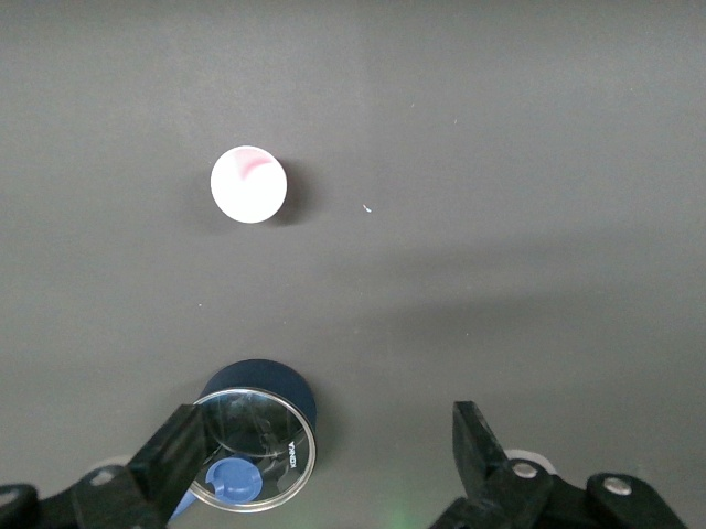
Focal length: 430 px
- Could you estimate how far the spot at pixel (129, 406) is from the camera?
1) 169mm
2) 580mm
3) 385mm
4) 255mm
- 2) 580mm
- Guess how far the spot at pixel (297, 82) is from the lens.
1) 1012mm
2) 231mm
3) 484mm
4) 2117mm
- 3) 484mm
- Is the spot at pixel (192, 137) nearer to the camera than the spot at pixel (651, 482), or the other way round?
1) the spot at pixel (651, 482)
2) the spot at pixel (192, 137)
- 2) the spot at pixel (192, 137)
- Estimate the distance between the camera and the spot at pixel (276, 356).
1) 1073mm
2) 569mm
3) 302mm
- 2) 569mm
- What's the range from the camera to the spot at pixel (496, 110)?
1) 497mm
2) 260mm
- 1) 497mm
